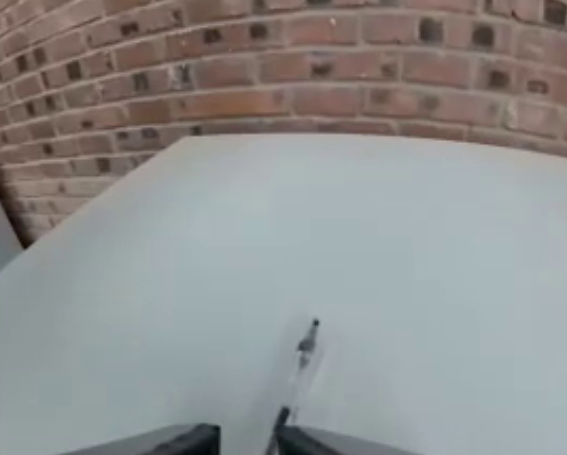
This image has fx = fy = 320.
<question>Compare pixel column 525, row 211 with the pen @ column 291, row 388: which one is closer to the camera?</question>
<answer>The pen @ column 291, row 388</answer>
